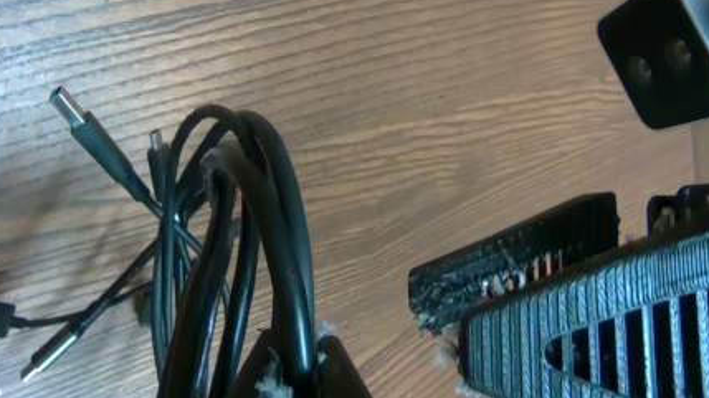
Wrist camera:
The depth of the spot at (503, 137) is 20.3 in.
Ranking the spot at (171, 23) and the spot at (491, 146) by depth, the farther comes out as the spot at (491, 146).
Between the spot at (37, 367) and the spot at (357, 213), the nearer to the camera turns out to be the spot at (37, 367).
